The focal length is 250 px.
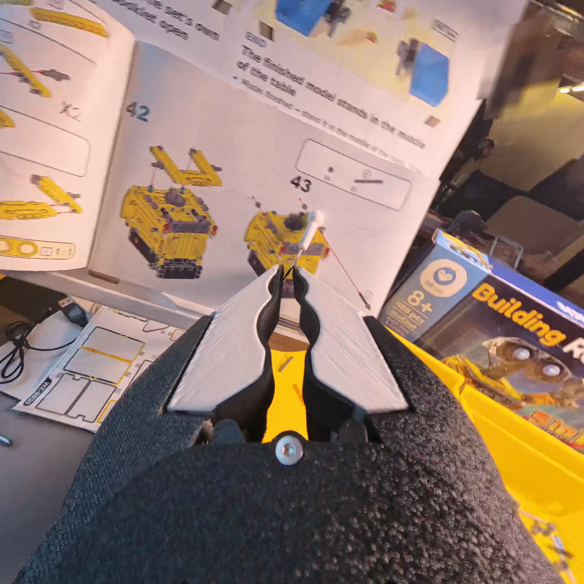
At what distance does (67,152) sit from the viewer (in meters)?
0.123

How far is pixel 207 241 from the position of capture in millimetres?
150

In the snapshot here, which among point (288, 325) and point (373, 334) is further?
point (288, 325)

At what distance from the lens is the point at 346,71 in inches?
5.41

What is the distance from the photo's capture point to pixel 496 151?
2.767m

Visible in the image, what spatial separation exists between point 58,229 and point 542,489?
0.546 m

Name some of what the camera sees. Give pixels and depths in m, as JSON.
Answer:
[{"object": "open instruction booklet", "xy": [221, 132], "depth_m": 0.136}, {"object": "white-capped page-holder pin", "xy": [311, 227], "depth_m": 0.143}, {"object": "blue toy box", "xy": [474, 316], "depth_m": 0.279}]

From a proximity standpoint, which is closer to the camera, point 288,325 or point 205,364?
point 205,364

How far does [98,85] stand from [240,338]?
0.147m

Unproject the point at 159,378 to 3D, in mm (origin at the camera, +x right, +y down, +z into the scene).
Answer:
(-38, 25, 71)

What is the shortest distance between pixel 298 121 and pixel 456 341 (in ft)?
0.982

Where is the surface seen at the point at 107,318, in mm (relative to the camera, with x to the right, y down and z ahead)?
(-215, 31, 285)

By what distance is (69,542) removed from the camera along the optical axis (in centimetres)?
4.3

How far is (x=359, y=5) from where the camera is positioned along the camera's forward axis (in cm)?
13.2

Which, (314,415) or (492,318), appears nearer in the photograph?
(314,415)

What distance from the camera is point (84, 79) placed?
0.387 feet

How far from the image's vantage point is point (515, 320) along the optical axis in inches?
10.23

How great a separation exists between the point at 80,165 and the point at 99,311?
21.3cm
